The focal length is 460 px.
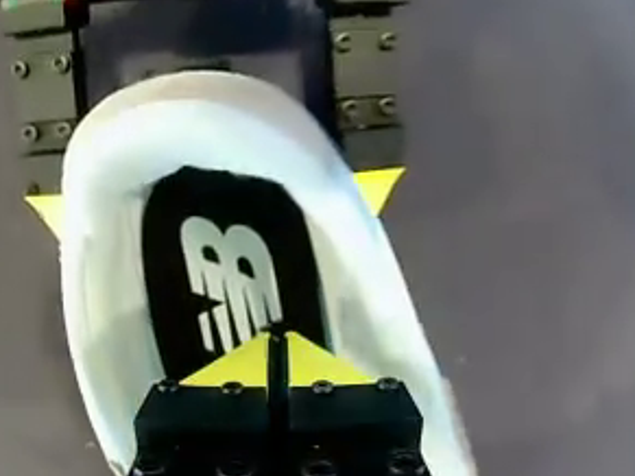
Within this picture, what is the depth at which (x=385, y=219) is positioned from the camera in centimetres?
19.5

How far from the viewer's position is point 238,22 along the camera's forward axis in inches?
7.25

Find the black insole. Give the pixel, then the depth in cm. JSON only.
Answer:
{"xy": [219, 269], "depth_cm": 14.7}

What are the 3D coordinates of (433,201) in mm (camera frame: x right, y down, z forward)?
(51, -15, 199)

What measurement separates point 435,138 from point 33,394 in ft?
0.701

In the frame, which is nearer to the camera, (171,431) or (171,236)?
(171,431)

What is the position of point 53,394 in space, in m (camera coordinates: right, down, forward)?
(-0.112, 0.074, 0.171)

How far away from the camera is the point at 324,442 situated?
0.080 meters

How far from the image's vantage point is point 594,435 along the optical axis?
21.8 centimetres

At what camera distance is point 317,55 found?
19.0cm

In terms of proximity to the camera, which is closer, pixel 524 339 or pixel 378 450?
pixel 378 450

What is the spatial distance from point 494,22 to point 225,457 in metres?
0.223

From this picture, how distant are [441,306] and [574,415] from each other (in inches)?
4.51

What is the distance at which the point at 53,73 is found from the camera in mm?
114

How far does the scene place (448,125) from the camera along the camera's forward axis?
200 millimetres

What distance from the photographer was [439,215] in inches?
7.84

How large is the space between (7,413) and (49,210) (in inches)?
4.57
